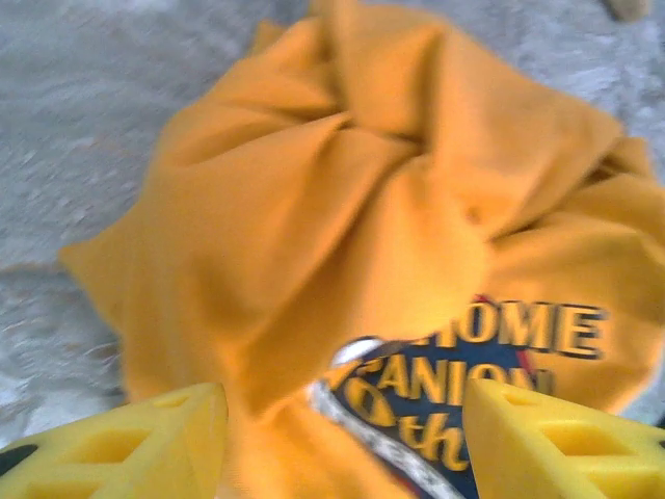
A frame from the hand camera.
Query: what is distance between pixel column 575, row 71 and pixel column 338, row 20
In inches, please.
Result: 13.8 in
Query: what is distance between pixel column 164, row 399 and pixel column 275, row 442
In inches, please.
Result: 2.2 in
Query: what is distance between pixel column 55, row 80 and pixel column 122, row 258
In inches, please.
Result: 3.0 in
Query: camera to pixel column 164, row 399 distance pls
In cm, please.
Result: 8.1 cm
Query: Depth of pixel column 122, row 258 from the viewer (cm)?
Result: 15.2 cm
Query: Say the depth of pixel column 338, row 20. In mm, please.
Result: 141 mm
